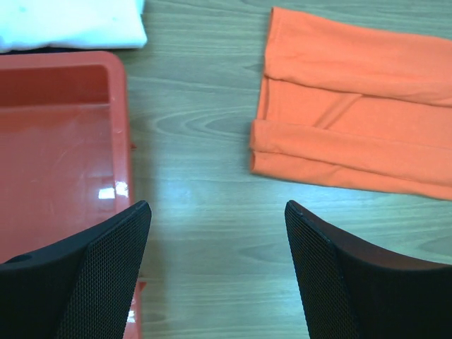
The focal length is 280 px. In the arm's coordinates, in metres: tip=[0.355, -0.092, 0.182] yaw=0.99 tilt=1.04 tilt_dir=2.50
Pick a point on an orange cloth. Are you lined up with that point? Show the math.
Orange cloth: pixel (355, 109)
Spot straight below the gripper: (207, 213)
Offset right in the picture ≈ 0.183 m
Offset up in the picture ≈ 0.128 m
Picture right, in the arm's axes = (cos(yaw), sin(yaw)) = (cos(0.99), sin(0.99)) = (0.549, 0.836)
Picture up, in the arm's axes = (-sin(yaw), cos(yaw)) = (-0.836, 0.549)
Move = offset right · picture right + offset up · picture up = 0.183 · (0.549, 0.836) + 0.128 · (-0.836, 0.549) = (-0.007, 0.223) m
Target = tip + move = (0.355, -0.092) + (-0.007, 0.223) = (0.348, 0.131) m
Length of the move = √((-0.007)² + 0.223²) = 0.223 m
Lined up (within 0.02 m)? 0.223 ≥ 0.02, so no
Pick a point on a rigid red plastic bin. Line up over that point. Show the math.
Rigid red plastic bin: pixel (65, 141)
Spot straight below the gripper: (207, 213)
Offset right in the picture ≈ -0.158 m
Offset up in the picture ≈ 0.077 m
Picture right, in the arm's axes = (cos(yaw), sin(yaw)) = (cos(0.99), sin(0.99)) = (0.549, 0.836)
Picture up, in the arm's axes = (-sin(yaw), cos(yaw)) = (-0.836, 0.549)
Move = offset right · picture right + offset up · picture up = -0.158 · (0.549, 0.836) + 0.077 · (-0.836, 0.549) = (-0.151, -0.090) m
Target = tip + move = (0.355, -0.092) + (-0.151, -0.090) = (0.204, -0.182) m
Length of the move = √((-0.151)² + (-0.090)²) = 0.176 m
Lined up to begin with (within 0.02 m)? 0.176 ≥ 0.02, so no
